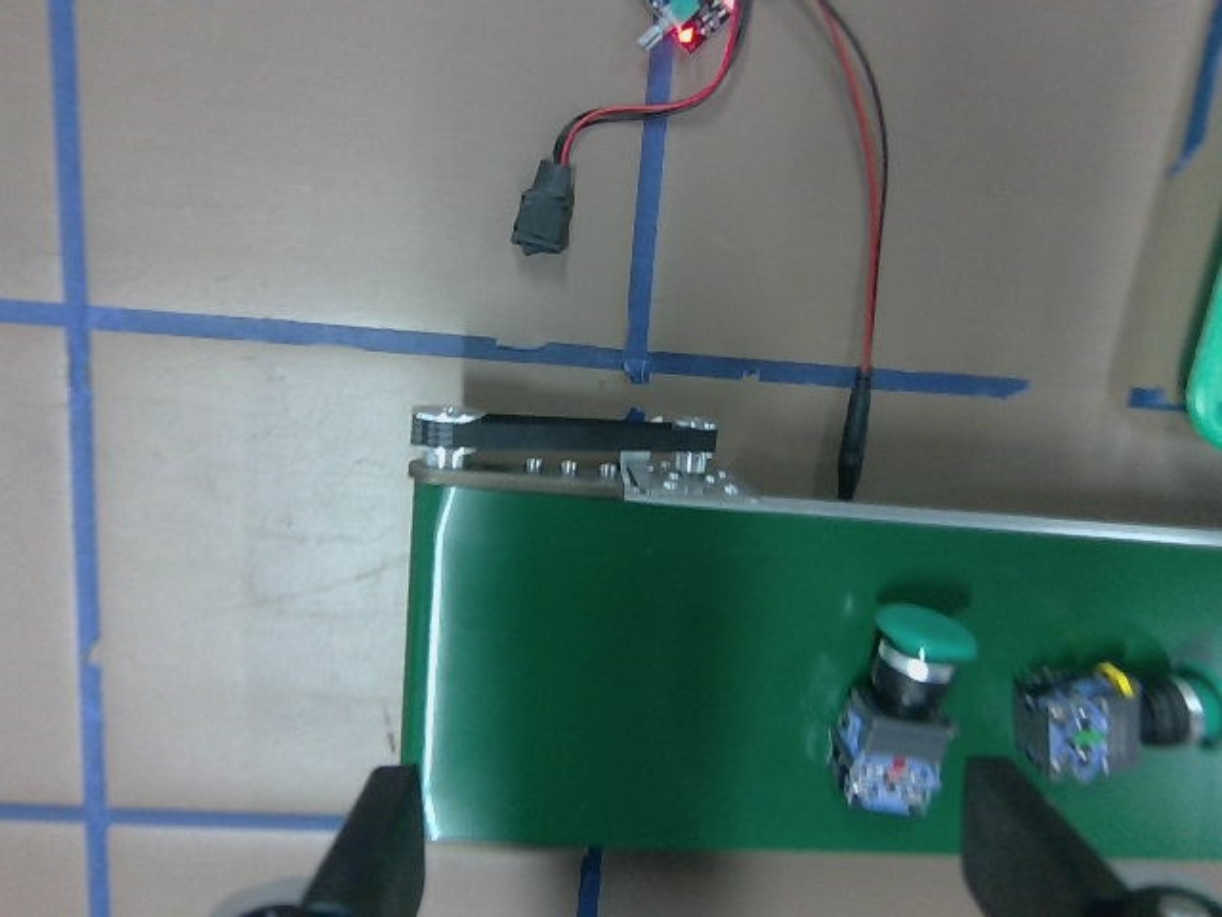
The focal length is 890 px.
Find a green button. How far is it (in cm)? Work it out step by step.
Location: (919, 631)
Edge pixels: (877, 618), (977, 651)
Span in the image = sqrt((977 - 877)^2 + (651 - 618)^2) = 105 px
Real span ≈ 4.1 cm
Depth = focal length * real span / span in the image = 890 * 4.1 / 105 = 34.8 cm
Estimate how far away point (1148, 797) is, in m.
0.383
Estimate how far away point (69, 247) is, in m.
0.369
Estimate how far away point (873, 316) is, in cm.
40.2
